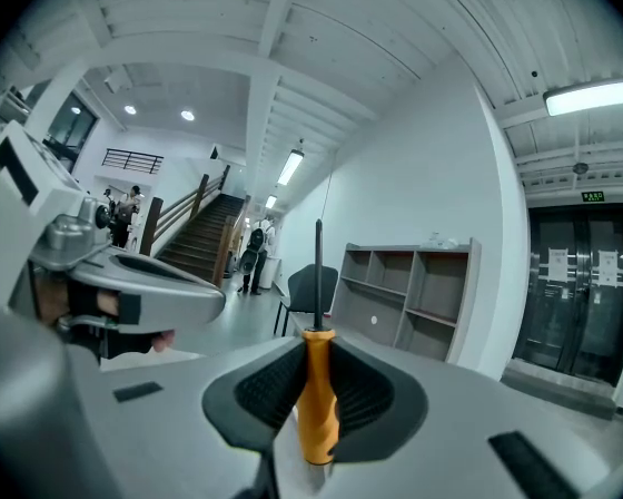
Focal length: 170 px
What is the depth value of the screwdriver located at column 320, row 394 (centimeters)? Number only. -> 9
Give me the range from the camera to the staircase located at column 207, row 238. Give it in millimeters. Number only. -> 3473
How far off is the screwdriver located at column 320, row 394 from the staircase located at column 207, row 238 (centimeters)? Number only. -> 413
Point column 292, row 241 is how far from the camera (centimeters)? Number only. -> 333
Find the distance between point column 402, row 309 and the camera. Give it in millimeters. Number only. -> 795
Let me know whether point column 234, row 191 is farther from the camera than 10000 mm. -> No.
